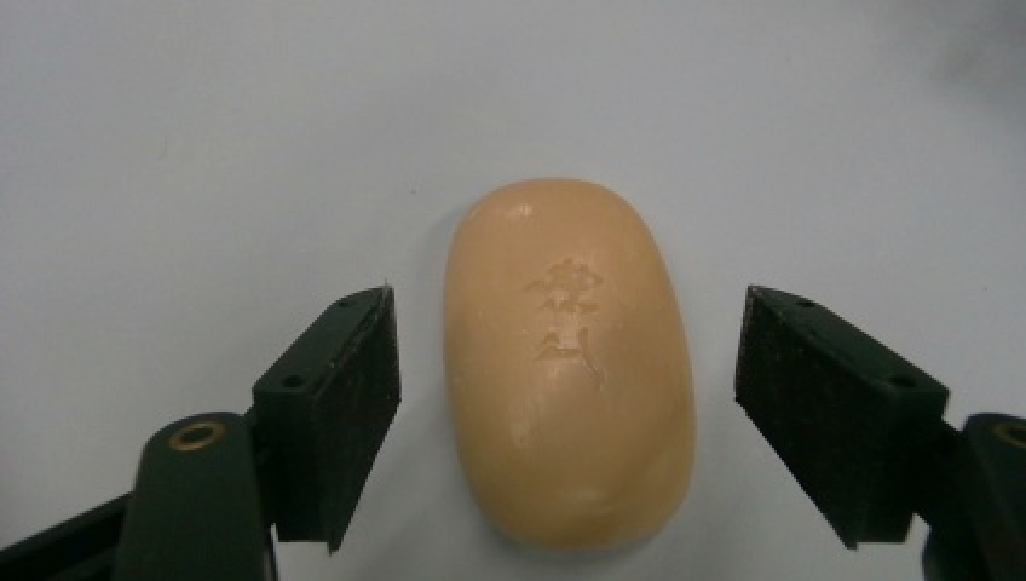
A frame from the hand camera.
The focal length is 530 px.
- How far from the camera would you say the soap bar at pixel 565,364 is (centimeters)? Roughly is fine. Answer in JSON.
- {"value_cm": 12}
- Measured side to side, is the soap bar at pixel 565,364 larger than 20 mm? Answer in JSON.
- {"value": true}
